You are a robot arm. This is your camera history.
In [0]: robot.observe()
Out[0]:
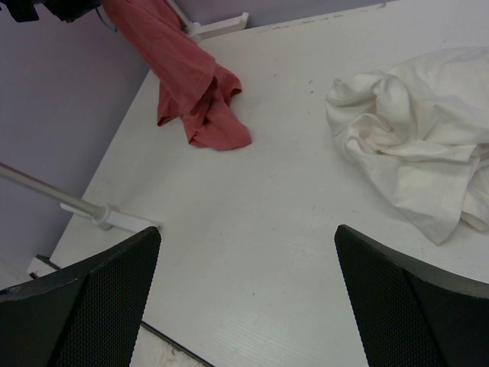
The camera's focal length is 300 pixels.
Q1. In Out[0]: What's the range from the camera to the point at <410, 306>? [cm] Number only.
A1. 8.1

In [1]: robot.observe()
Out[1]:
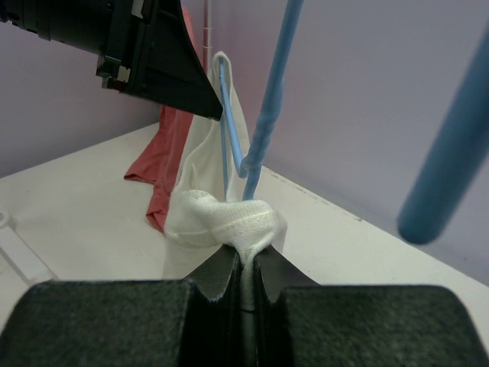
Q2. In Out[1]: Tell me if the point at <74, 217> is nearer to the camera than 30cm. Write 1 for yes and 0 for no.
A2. 0

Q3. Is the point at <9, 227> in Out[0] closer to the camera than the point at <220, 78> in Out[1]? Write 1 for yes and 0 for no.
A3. 0

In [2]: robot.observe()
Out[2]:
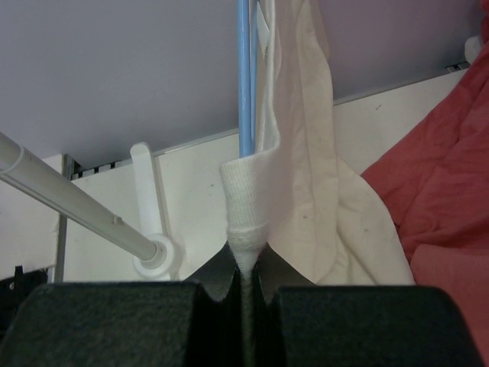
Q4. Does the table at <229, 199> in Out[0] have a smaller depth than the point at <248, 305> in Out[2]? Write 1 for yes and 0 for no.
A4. 0

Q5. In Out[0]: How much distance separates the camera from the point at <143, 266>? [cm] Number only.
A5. 12.6

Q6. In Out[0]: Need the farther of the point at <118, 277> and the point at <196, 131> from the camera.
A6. point at <196, 131>

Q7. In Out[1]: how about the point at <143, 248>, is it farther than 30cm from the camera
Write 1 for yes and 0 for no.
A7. 1

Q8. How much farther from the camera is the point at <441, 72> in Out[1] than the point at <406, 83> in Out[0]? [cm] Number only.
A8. 11.0

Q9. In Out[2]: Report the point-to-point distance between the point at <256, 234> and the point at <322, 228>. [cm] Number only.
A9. 27.2

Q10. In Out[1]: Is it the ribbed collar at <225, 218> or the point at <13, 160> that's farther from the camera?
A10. point at <13, 160>

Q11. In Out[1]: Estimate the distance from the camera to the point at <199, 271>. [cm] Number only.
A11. 8.9

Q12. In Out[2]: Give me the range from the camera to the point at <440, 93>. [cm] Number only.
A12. 45.3

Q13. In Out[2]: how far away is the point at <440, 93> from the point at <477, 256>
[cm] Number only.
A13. 27.1

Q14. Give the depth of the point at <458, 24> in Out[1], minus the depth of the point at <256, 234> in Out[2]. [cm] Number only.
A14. 38.3

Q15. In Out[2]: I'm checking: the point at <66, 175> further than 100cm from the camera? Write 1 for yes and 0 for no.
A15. 0

